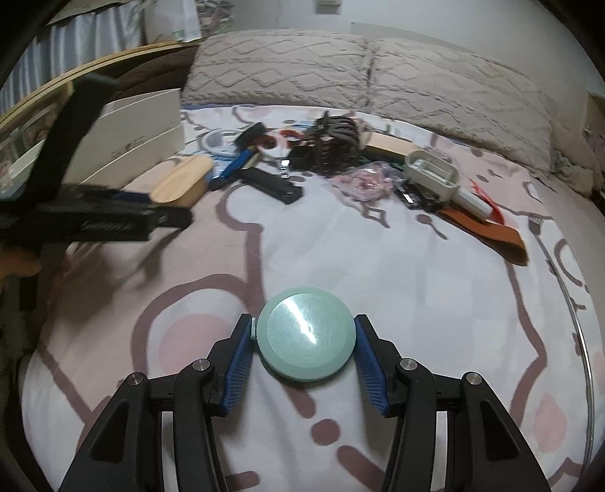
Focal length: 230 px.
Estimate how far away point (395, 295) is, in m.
0.136
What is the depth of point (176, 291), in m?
0.132
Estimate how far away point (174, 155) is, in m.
0.328
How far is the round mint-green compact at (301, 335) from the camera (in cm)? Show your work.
True size: about 4.7 cm
Opposite edges: (262, 355), (350, 312)
Size in pixels = sqrt((350 - 262)^2 + (355 - 312)^2) = 98 px
Depth = focal length * true size / size in pixels = 230 * 4.7 / 98 = 11.0 cm
